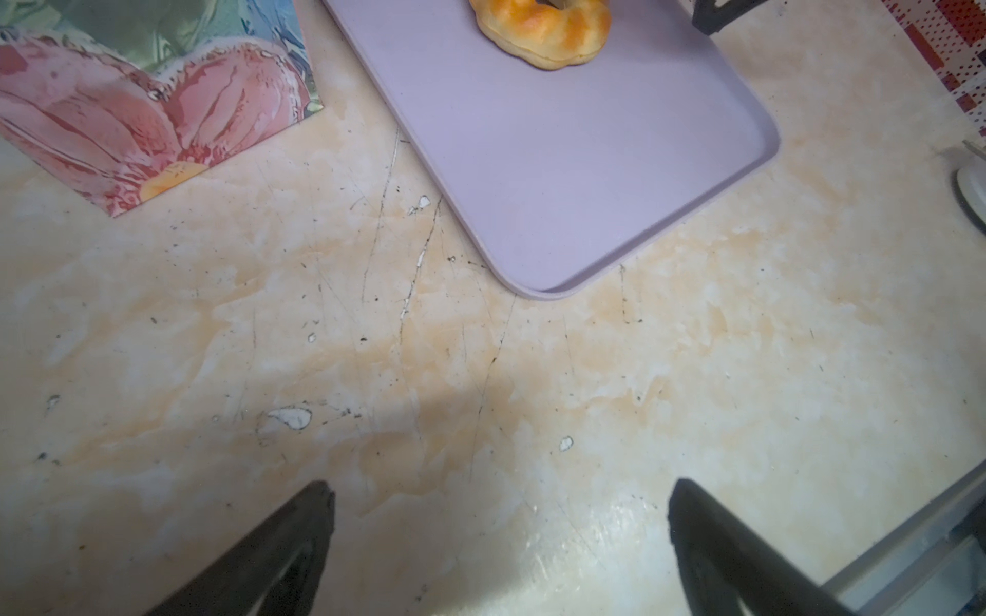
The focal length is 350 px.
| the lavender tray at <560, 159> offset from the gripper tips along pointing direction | 18cm |
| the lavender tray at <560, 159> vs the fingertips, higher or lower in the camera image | Higher |
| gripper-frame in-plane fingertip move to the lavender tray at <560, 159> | Right: 4cm and up: 7cm |
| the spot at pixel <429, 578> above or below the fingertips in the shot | Below |
